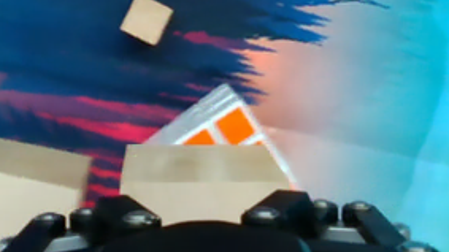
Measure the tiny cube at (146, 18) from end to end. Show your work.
Actual size ≈ 2.1 cm
Edges: (137, 38), (155, 1)
Size in pixels = sqrt((155 - 137)^2 + (38 - 1)^2) = 41 px
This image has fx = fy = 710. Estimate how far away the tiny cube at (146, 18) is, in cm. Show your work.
Distance = focal length * actual size / size in pixels = 710 * 2.1 / 41 = 36.4 cm
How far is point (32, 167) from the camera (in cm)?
34.1
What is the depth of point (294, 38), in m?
0.388
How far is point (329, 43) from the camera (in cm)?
38.9
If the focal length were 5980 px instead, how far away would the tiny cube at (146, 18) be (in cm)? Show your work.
Distance = focal length * actual size / size in pixels = 5980 * 2.1 / 41 = 306.3 cm
